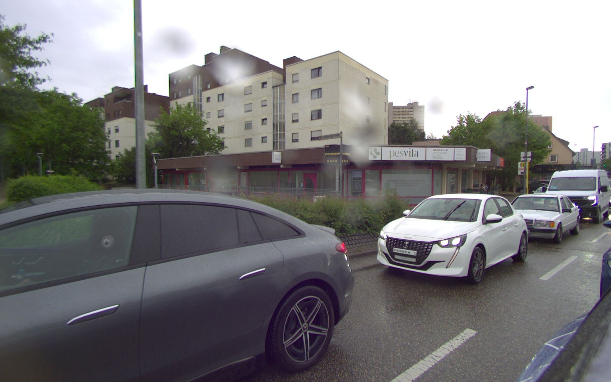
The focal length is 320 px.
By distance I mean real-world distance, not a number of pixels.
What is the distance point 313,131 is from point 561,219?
116 feet

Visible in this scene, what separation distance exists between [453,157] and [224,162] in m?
18.9

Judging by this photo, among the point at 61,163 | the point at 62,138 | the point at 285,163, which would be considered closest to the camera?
the point at 285,163

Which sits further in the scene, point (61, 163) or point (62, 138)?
point (61, 163)

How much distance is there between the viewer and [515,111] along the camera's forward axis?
41.7m

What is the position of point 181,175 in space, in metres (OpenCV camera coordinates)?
(-13.76, -1.30, 36.33)

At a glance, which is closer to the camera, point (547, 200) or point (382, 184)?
point (547, 200)

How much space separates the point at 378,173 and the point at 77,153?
112 ft

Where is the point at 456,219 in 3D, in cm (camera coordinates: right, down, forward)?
(282, 56, 573)

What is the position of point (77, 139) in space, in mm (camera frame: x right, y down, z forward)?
(-25253, -5166, 35656)

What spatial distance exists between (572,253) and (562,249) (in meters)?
0.65

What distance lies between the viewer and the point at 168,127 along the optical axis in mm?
39783

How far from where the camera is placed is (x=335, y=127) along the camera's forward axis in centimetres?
4067

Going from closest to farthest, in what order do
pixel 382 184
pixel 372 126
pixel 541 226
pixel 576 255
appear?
pixel 576 255
pixel 541 226
pixel 382 184
pixel 372 126

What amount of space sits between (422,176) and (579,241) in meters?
13.0

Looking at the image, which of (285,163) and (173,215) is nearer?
(173,215)

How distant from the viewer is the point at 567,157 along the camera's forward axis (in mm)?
63836

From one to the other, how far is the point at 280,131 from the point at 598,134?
162 ft

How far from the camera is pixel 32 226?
162 centimetres

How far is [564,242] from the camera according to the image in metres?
8.92

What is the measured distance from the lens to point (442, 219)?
5688 millimetres

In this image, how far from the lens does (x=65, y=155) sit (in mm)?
35833

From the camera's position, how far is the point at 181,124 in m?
38.9
